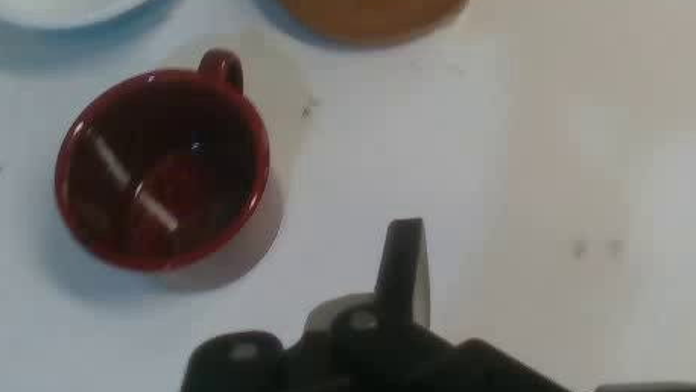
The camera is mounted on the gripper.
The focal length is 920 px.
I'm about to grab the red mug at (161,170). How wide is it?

101 mm

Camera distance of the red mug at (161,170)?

518 mm

